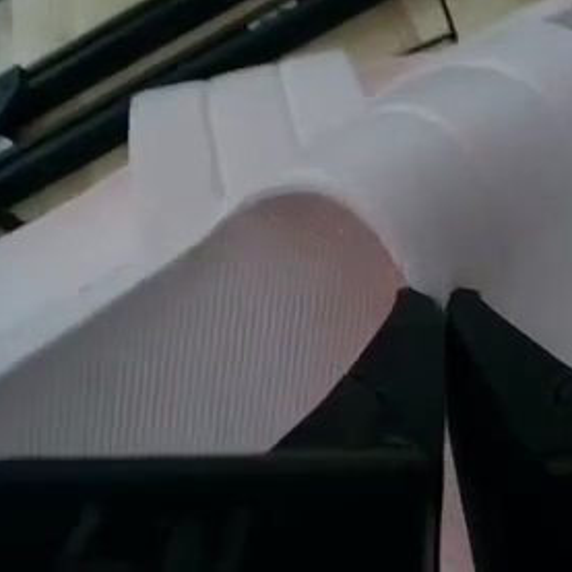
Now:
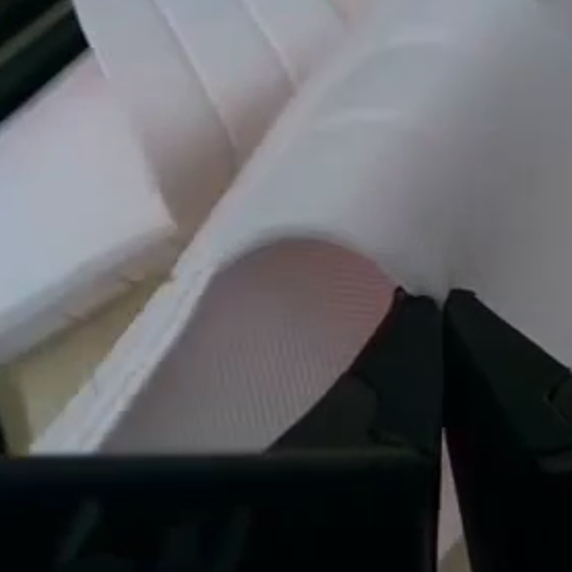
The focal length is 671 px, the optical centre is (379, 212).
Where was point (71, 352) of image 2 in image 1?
hidden
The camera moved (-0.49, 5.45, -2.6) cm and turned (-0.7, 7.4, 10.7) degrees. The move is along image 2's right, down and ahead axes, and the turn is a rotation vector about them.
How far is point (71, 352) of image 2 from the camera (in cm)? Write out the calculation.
Same point in image 1: hidden, so can't triangulate
Depth ≈ 24.4 cm
